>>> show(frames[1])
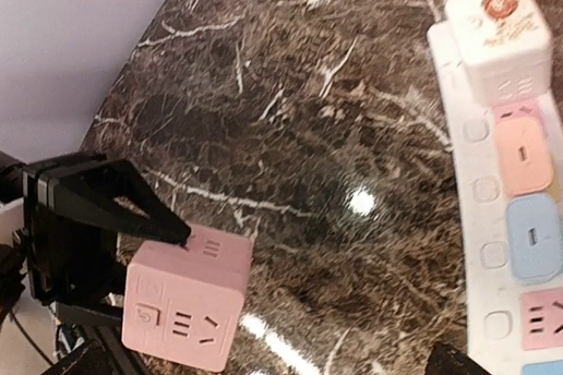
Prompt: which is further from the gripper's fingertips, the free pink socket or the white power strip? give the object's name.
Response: white power strip

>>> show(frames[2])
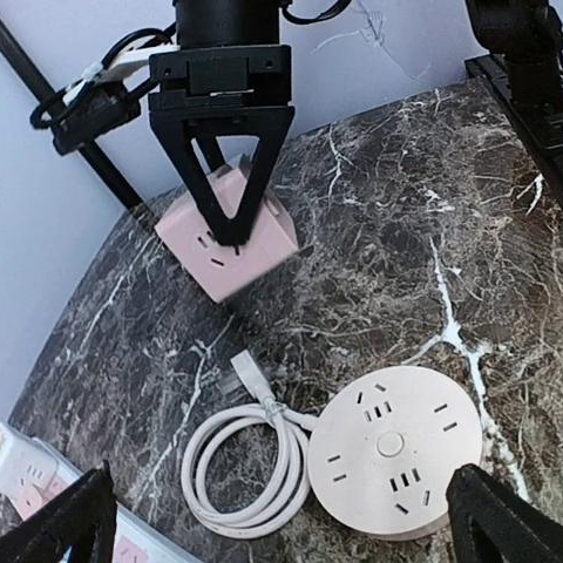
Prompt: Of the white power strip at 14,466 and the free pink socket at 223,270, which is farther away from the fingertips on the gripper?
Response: white power strip

